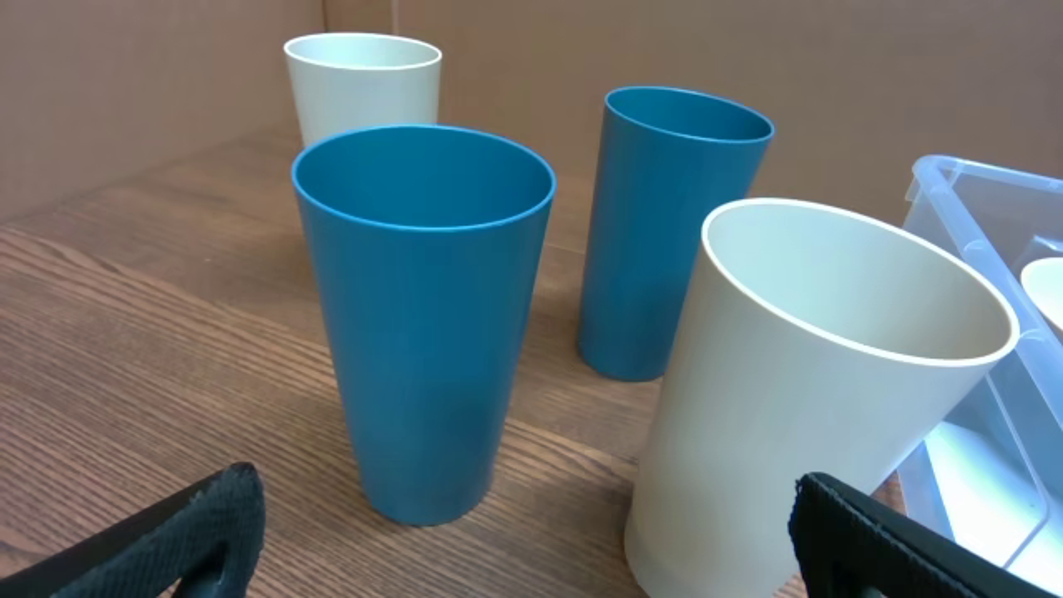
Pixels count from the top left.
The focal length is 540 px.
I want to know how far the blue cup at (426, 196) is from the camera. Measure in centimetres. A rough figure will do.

24

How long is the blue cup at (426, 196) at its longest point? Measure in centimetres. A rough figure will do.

16

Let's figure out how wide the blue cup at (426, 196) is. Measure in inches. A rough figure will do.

3

